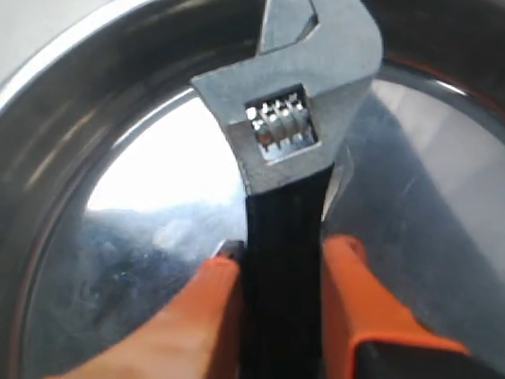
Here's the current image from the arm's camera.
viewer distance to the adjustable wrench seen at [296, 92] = 9 cm
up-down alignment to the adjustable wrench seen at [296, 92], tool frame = Up by 5 cm
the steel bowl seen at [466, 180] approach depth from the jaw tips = 2 cm
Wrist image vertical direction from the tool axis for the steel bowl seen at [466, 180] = Up
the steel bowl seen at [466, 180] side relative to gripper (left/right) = Right
